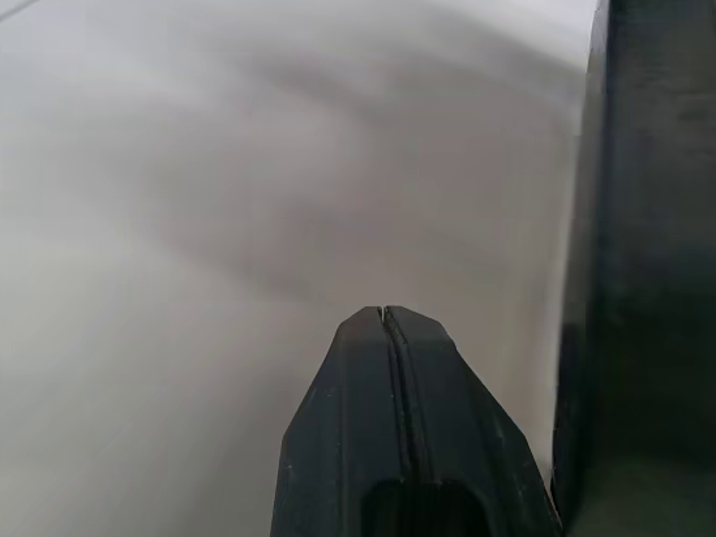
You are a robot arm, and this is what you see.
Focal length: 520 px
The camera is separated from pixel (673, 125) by 8.9 cm.
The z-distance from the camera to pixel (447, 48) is 22.5 cm.
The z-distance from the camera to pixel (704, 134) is 8.7 cm.
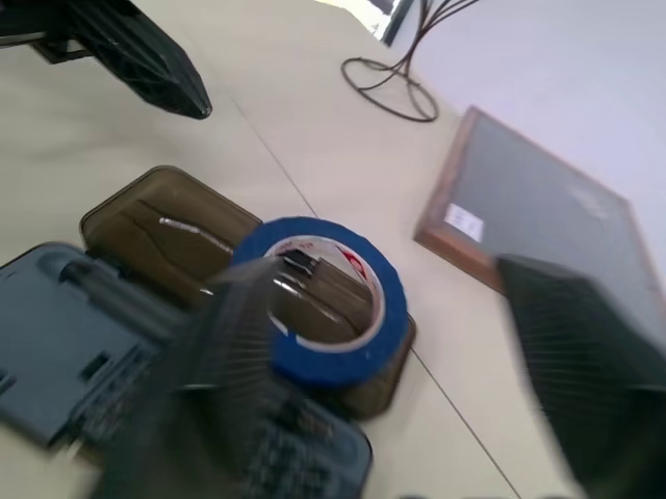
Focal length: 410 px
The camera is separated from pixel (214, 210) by 28.1 cm.
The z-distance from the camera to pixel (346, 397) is 22.5 cm.
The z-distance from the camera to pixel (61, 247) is 21.2 cm.
